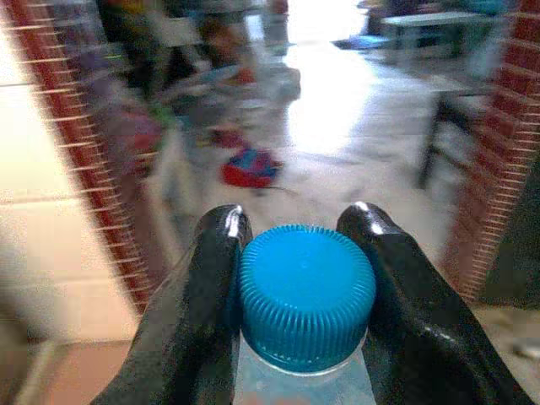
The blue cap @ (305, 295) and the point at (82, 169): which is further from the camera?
the point at (82, 169)
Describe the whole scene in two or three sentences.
Two dark, glossy gripper fingers hold something with a ridged blue top in the foreground. Behind it, a doorway edged in small dark red tiles opens onto a pale floor with bright light reflecting off it. Blurry clutter lines the left side of the room, and table-like furniture stands on the right.
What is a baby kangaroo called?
A joey
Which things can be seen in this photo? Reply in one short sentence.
A ridged blue lid held between two dark gripper fingers, a doorway edged with red tiles, a shiny floor, and blurry clutter behind.
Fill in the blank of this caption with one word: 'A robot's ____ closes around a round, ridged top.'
Gripper
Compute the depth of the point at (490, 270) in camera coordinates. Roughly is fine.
812 millimeters
